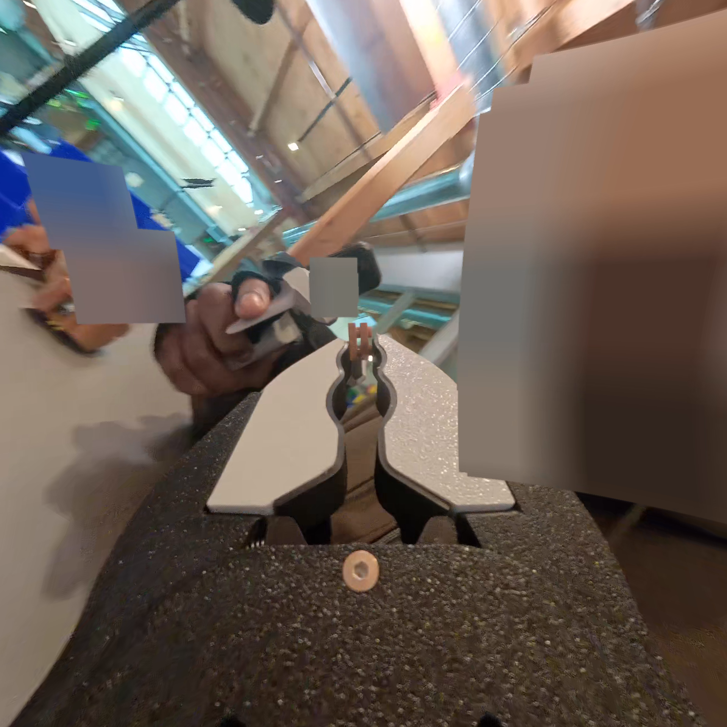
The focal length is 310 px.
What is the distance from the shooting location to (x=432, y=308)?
423.1 centimetres

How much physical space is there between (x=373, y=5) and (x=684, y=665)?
274.5cm

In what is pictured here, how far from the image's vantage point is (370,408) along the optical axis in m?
0.370

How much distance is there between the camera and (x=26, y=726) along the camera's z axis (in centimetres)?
3.9

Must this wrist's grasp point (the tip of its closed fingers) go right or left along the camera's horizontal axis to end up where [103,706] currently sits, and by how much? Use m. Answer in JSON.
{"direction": "left", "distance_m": 0.031}

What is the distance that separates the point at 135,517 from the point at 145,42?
728.8cm

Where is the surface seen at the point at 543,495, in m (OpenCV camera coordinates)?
(0.039, 0.028, 0.066)

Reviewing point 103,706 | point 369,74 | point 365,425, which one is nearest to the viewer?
point 103,706

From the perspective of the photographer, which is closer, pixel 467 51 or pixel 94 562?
pixel 94 562

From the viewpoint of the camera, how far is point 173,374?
212 mm

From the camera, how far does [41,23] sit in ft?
13.755

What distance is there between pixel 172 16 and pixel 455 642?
7.349 meters

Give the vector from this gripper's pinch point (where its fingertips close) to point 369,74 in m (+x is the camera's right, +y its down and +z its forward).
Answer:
(0.039, -1.746, 1.708)

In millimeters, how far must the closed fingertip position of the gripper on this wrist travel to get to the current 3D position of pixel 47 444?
203

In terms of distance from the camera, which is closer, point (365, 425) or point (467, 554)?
point (467, 554)

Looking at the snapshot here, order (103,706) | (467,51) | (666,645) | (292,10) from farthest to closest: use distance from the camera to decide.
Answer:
1. (292,10)
2. (467,51)
3. (666,645)
4. (103,706)

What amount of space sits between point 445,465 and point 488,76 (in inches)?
86.75

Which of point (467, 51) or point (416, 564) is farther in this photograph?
point (467, 51)

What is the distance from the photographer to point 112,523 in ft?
0.573

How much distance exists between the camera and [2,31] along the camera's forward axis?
4.080 meters

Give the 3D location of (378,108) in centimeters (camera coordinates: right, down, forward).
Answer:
(9.7, -160.9, 192.8)

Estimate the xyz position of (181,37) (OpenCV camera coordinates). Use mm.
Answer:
(-2579, -4608, 4314)

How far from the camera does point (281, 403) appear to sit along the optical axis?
0.296 ft

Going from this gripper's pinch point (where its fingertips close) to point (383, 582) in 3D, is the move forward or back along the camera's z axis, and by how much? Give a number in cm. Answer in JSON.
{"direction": "back", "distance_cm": 9.6}

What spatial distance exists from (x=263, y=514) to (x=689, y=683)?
206mm

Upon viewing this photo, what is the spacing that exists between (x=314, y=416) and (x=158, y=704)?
56 millimetres

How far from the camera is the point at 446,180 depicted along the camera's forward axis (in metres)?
2.282
